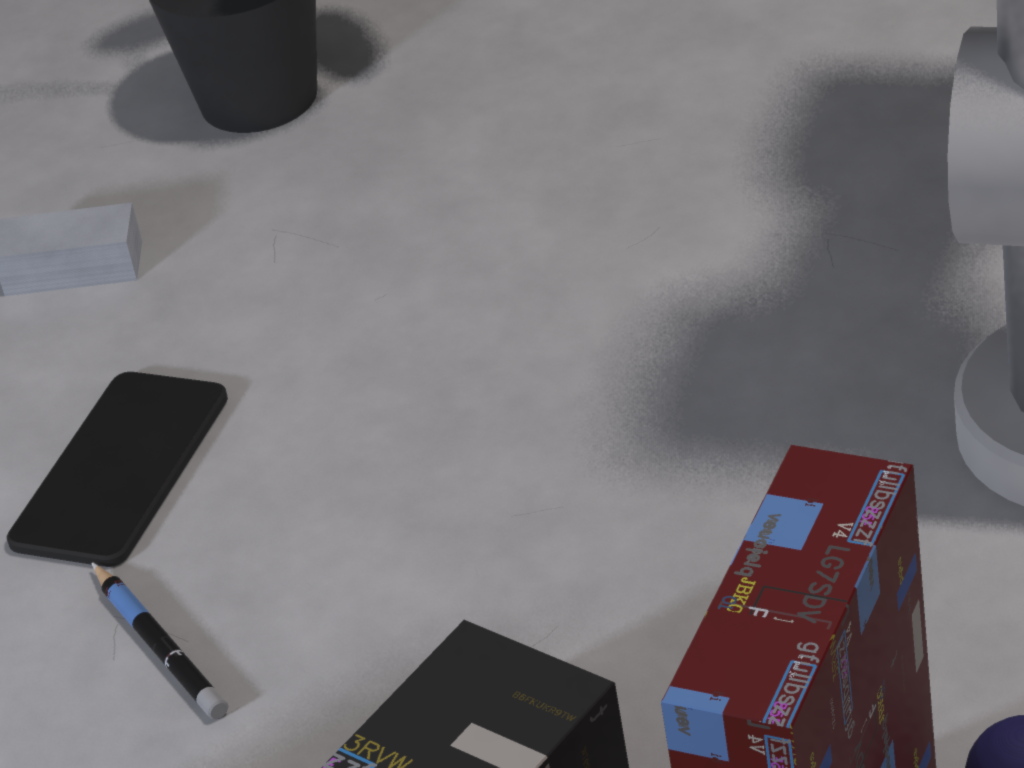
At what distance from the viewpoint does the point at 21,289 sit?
1.837m

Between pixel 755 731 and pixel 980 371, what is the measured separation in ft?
1.517

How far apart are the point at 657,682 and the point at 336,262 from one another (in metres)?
0.415

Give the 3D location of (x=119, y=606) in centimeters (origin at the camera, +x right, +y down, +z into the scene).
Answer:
(-20.4, 11.6, 159.9)

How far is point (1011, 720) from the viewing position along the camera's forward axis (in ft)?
4.554

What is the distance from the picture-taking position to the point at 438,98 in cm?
193.9

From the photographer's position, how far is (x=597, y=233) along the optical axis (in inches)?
71.08

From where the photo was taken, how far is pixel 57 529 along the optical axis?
165.4cm

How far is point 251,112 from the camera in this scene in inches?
75.79

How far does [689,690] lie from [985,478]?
420 mm

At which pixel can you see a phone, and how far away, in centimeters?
(117, 469), 168.6 centimeters

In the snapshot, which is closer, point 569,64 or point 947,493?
point 947,493

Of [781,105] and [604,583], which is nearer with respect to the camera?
[604,583]

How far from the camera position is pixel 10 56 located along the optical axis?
2049mm

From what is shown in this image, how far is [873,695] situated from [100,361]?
64.2cm

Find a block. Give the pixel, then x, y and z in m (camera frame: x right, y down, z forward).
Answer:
[69,249], at (-0.262, -0.080, 1.818)

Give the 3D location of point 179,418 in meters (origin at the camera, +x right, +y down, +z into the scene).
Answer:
(-0.185, 0.019, 1.713)

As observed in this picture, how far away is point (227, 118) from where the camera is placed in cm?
193.3

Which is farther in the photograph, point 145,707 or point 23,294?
point 23,294
